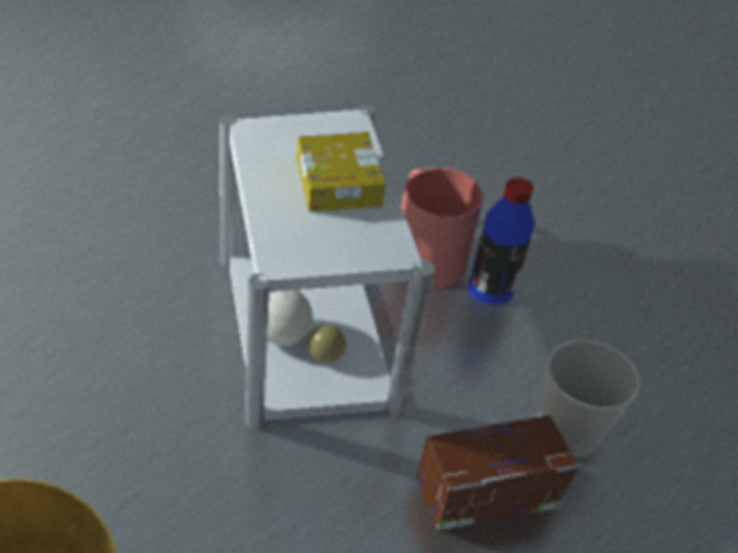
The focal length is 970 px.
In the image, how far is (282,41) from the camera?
1.578 m

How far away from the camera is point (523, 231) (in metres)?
1.133

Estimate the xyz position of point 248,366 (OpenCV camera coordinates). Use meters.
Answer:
(-0.120, 0.091, 0.973)

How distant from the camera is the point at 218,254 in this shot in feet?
4.012

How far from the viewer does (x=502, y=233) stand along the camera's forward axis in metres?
1.132

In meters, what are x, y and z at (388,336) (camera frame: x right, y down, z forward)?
(0.021, 0.070, 1.157)

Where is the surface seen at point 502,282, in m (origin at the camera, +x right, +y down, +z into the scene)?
(0.151, 0.007, 1.185)

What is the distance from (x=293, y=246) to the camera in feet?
3.058

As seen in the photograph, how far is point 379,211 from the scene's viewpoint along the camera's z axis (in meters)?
0.978

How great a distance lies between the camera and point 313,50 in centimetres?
156.7

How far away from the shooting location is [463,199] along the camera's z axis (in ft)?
3.995

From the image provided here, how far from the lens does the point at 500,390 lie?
1.119m

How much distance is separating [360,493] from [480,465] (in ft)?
0.425
